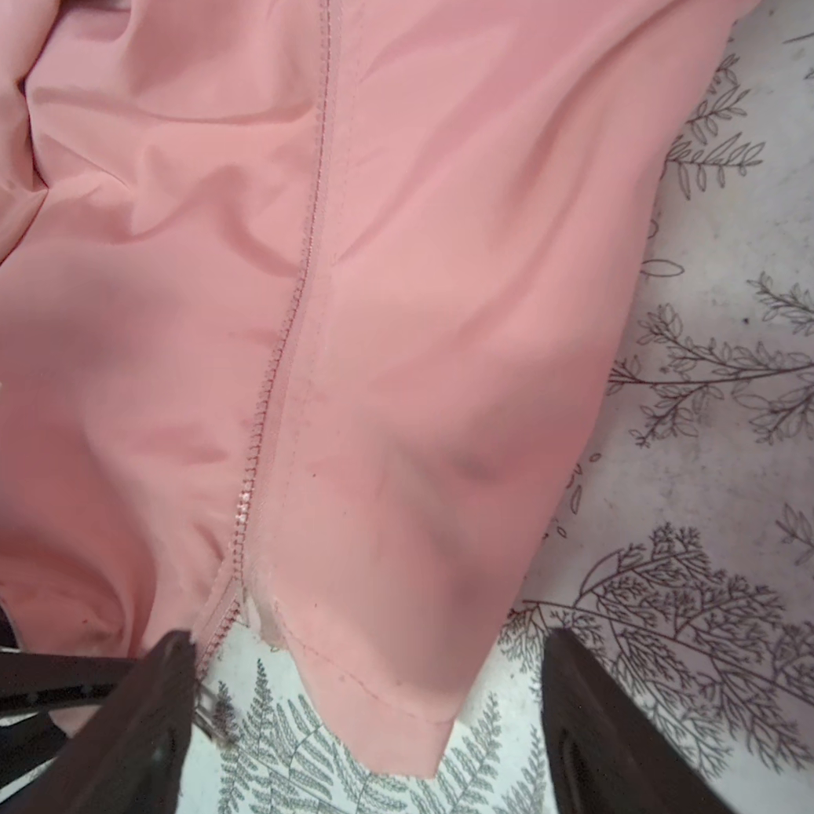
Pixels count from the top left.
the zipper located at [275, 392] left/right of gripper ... Left
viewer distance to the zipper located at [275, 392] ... 174 millimeters
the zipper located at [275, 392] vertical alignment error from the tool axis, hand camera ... Up 1 millimeter
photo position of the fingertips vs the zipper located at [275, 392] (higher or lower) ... Lower
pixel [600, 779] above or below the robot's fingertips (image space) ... Below
